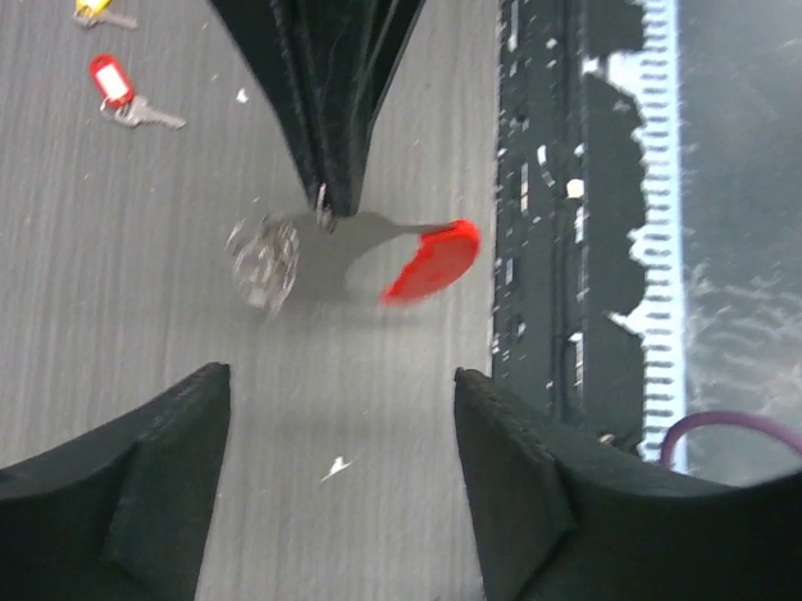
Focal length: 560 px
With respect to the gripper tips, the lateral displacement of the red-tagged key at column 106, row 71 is 185 millimetres to the left.
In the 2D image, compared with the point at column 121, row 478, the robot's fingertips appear higher.
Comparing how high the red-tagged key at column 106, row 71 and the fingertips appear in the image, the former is higher.
